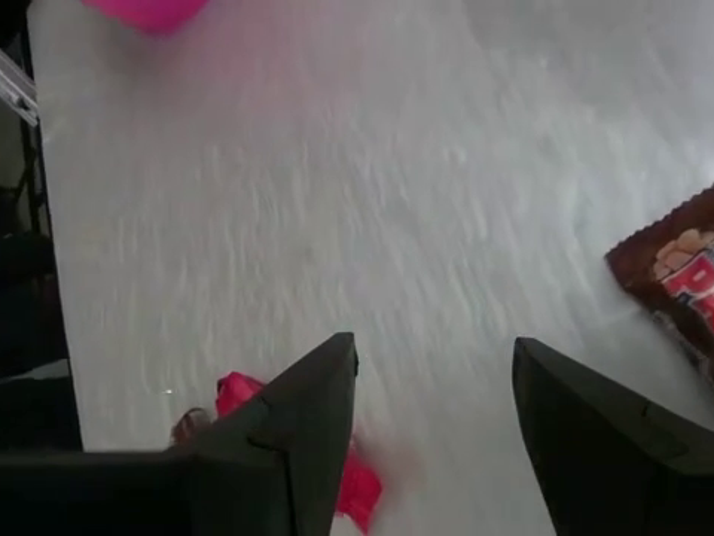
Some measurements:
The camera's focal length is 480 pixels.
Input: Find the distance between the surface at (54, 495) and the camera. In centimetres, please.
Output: Around 3.7 centimetres.
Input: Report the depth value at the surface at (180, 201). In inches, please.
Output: Around 10.9 inches.
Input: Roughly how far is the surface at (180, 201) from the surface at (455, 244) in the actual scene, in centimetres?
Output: Around 16.9 centimetres.
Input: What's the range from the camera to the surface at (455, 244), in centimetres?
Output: Around 18.2 centimetres.
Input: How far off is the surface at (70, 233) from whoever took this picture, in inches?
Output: Around 13.2 inches.
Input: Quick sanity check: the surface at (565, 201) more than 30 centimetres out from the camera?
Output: Nope.
